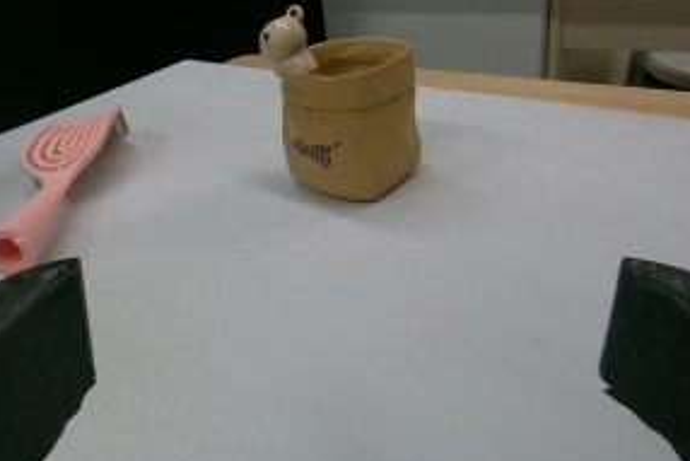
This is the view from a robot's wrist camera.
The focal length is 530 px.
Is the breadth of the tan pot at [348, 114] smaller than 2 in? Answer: nope
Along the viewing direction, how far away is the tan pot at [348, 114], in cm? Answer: 27.9 cm
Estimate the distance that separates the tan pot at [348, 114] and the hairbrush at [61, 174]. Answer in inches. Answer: 8.5 in
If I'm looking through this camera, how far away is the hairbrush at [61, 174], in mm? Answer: 372 mm
